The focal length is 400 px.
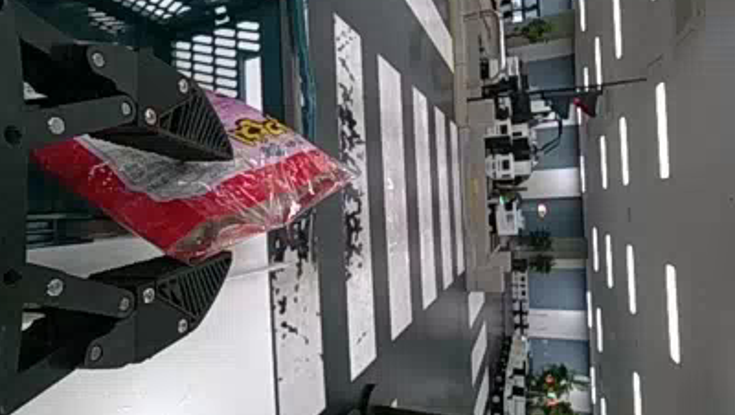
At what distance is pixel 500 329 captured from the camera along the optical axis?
1087.5 centimetres

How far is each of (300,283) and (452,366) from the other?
387.5cm

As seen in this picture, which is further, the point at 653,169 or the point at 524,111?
the point at 524,111

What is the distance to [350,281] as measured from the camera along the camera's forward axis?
2476mm

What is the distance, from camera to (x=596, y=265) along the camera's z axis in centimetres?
1143.8

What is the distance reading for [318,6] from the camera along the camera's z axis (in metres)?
2.267

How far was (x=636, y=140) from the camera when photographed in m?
6.579

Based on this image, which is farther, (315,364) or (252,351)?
(315,364)

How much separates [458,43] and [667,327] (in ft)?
16.745

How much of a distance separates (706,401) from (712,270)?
1.481 metres

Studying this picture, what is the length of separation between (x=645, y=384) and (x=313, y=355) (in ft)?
23.004

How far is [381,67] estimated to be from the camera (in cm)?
316.0

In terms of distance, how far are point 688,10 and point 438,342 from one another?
4.542m

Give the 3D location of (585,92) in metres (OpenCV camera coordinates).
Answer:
(3.020, -1.598, 5.543)

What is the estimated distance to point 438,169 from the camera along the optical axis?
191.05 inches

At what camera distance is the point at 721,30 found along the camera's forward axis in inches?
144.85

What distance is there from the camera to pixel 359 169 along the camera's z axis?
105.91 inches

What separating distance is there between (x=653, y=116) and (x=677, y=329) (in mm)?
2905

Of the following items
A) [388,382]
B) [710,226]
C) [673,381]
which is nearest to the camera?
[388,382]

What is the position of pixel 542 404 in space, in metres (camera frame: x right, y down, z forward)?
(4.169, 4.709, 9.506)

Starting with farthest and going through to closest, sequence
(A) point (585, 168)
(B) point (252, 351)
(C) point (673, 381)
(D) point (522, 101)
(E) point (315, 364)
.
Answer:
(A) point (585, 168)
(D) point (522, 101)
(C) point (673, 381)
(E) point (315, 364)
(B) point (252, 351)

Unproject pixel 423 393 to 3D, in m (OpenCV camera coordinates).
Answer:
(0.541, 1.812, 3.870)

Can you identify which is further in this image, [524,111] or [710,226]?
[524,111]
